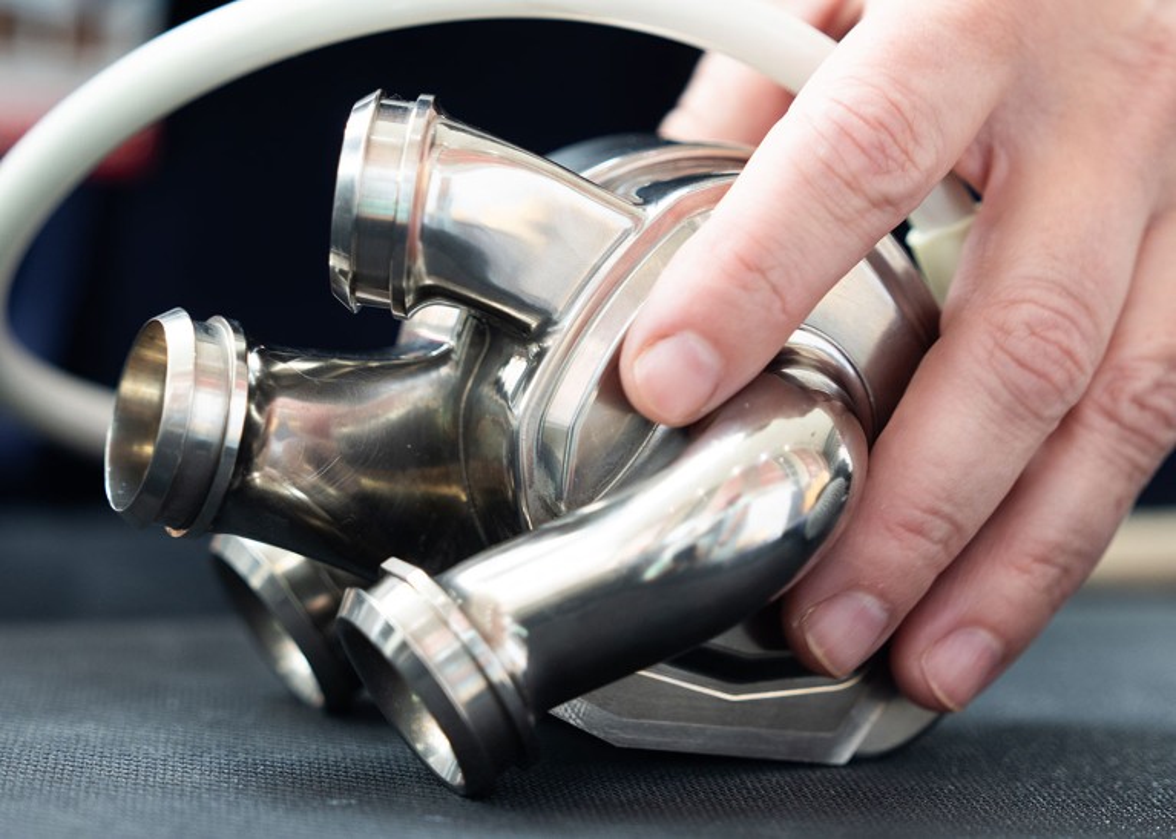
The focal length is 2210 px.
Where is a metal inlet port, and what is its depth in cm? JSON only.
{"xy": [177, 422], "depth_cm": 32.0}
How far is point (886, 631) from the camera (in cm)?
35.2
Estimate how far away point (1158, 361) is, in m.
0.381
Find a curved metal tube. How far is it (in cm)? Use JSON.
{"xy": [604, 582], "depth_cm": 30.6}
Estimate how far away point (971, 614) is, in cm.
36.7
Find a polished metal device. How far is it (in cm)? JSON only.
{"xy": [523, 462], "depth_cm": 32.8}
